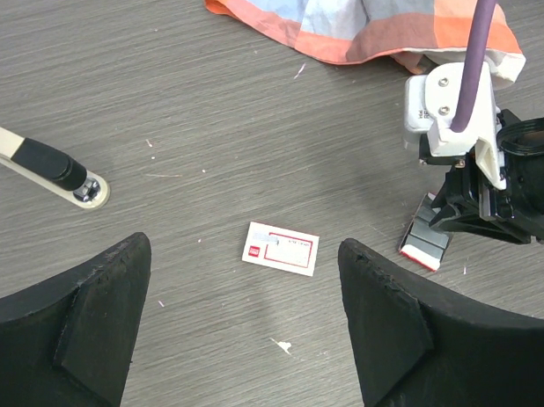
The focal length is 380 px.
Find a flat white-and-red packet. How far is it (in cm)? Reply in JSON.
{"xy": [281, 248], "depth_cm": 36.1}
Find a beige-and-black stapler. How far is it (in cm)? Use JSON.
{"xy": [38, 163], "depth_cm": 32.6}
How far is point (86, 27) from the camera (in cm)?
44.2
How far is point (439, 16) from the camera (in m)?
0.361
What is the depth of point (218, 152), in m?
0.401
